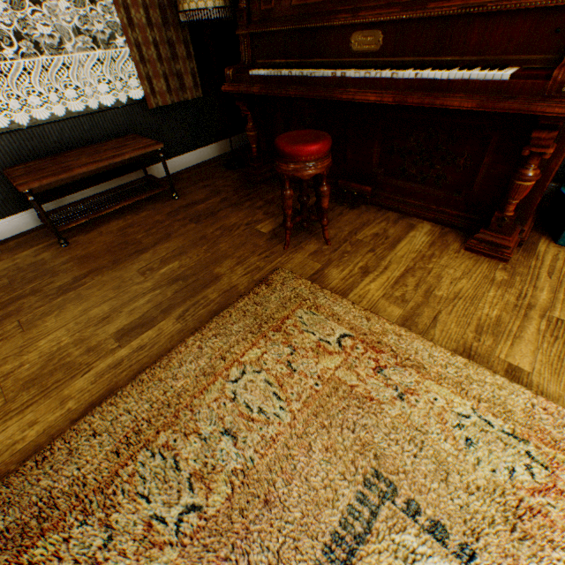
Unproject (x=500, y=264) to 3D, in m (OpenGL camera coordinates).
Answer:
(1.44, 0.12, -1.87)

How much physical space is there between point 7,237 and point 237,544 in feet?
10.6

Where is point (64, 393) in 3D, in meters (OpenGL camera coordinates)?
(-1.09, -0.55, -1.41)

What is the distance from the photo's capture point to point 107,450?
116 cm

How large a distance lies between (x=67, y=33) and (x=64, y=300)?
2.41 meters

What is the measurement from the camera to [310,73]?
79.7 inches

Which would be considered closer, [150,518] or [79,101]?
[150,518]

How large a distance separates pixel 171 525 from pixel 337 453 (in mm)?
632

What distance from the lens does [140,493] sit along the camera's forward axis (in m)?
1.04

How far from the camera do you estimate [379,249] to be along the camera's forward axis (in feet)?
6.87

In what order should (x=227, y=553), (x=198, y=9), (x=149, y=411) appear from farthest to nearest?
(x=198, y=9)
(x=149, y=411)
(x=227, y=553)

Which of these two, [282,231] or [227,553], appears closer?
[227,553]

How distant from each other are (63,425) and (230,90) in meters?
2.72

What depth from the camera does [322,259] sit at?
6.73ft

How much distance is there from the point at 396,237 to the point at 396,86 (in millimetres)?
981

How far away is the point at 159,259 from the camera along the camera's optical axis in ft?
7.23

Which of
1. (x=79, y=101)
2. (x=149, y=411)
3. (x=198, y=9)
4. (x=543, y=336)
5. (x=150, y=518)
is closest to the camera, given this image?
(x=150, y=518)

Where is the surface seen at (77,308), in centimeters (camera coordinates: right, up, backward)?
(-135, -17, -186)

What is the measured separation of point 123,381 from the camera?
1.43 metres

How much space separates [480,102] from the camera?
1461mm

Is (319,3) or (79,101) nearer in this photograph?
(319,3)

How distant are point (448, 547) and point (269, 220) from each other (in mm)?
2247

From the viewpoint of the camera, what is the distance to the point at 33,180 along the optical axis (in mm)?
2133
